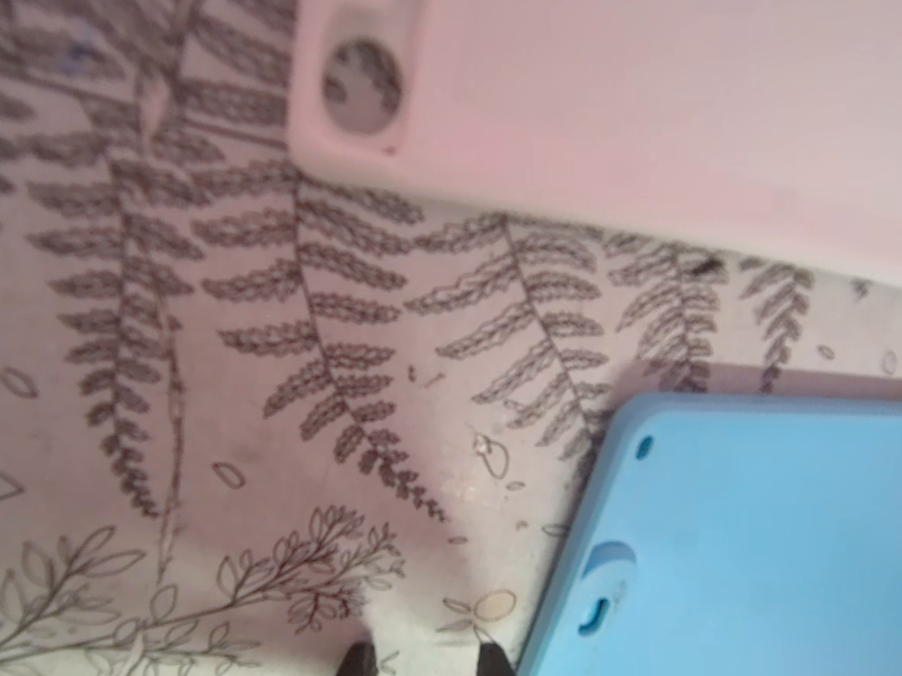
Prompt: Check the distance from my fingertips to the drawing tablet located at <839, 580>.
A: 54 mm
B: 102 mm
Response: B: 102 mm

